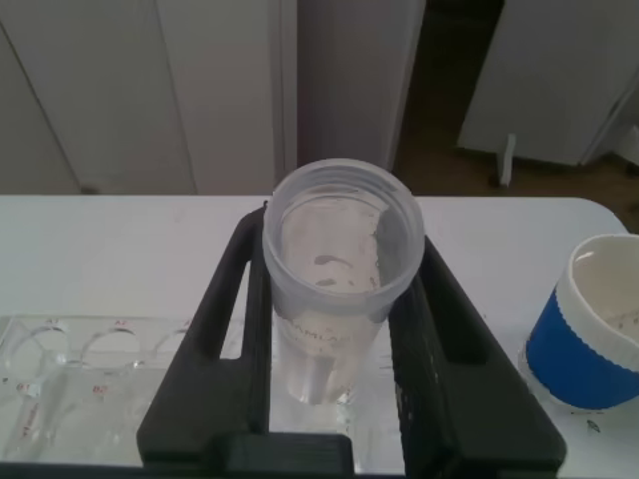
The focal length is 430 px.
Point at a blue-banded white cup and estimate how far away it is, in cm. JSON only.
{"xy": [597, 365], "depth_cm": 21.6}
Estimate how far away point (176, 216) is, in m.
0.369
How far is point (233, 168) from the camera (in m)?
1.134
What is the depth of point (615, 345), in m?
0.199
